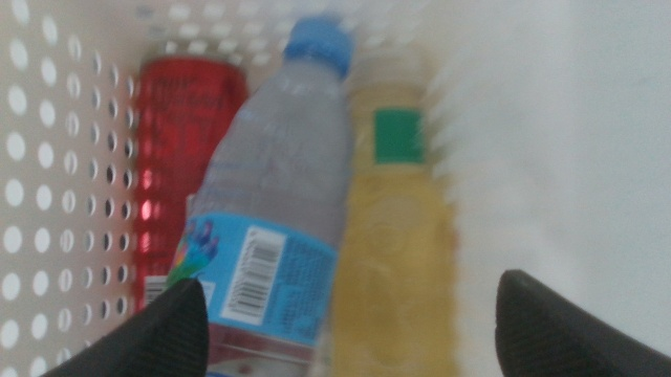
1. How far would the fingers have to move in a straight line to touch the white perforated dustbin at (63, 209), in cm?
15.0 cm
